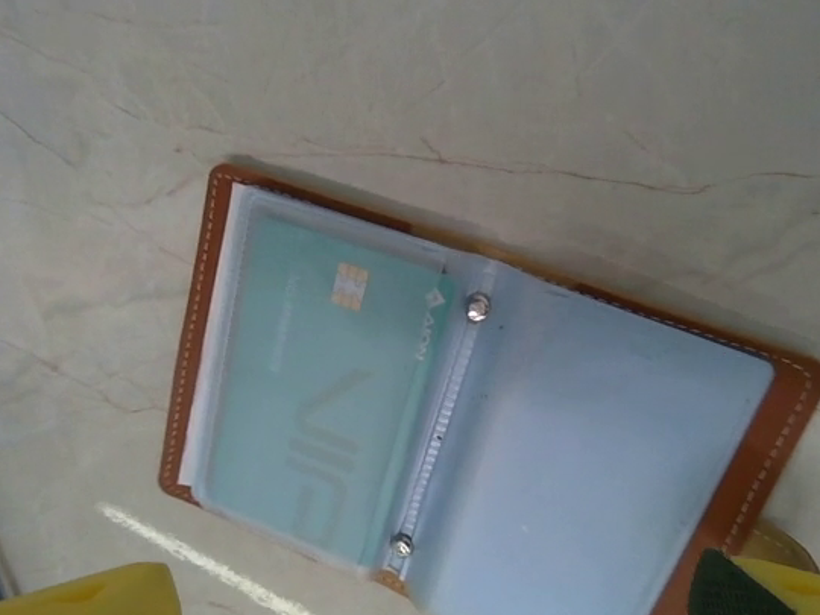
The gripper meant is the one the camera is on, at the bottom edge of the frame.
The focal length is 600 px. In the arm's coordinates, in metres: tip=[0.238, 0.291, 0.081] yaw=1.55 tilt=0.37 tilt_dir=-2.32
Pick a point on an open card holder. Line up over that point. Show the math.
Open card holder: at (479, 471)
Where the gripper would land: (500, 458)
Offset right in the picture ≈ -0.005 m
Offset up in the picture ≈ -0.004 m
Picture right, in the arm's axes = (cos(yaw), sin(yaw)) = (cos(1.55), sin(1.55)) = (0.021, 1.000)
Picture up, in the arm's axes = (-sin(yaw), cos(yaw)) = (-1.000, 0.021)
Move = offset right * picture right + offset up * picture up = -0.005 * (0.021, 1.000) + (-0.004) * (-1.000, 0.021) = (0.004, -0.005) m
Target = tip + move = (0.238, 0.291) + (0.004, -0.005) = (0.242, 0.286) m
Distance to move = sqrt(0.004^2 + (-0.005)^2) = 0.006 m
Already lined up (within 0.02 m)? 0.006 < 0.02, so yes
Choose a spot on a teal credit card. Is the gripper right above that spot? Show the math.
Teal credit card: at (322, 403)
Where the gripper would land: (500, 458)
Offset right in the picture ≈ -0.047 m
Offset up in the picture ≈ 0.011 m
Picture right, in the arm's axes = (cos(yaw), sin(yaw)) = (cos(1.55), sin(1.55)) = (0.021, 1.000)
Picture up, in the arm's axes = (-sin(yaw), cos(yaw)) = (-1.000, 0.021)
Move = offset right * picture right + offset up * picture up = -0.047 * (0.021, 1.000) + 0.011 * (-1.000, 0.021) = (-0.012, -0.047) m
Target = tip + move = (0.238, 0.291) + (-0.012, -0.047) = (0.226, 0.244) m
Distance to move = sqrt((-0.012)^2 + (-0.047)^2) = 0.049 m
Lined up (within 0.02 m)? 0.049 >= 0.02, so no
